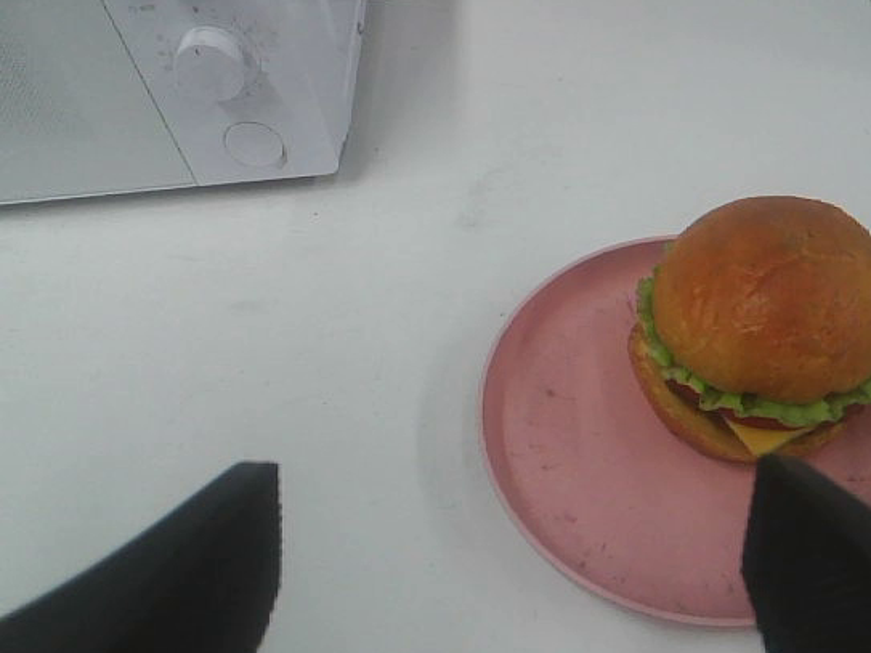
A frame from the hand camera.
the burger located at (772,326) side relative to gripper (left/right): right
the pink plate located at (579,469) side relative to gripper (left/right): right
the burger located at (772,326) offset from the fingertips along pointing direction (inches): 8
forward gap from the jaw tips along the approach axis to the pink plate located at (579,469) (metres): 0.23
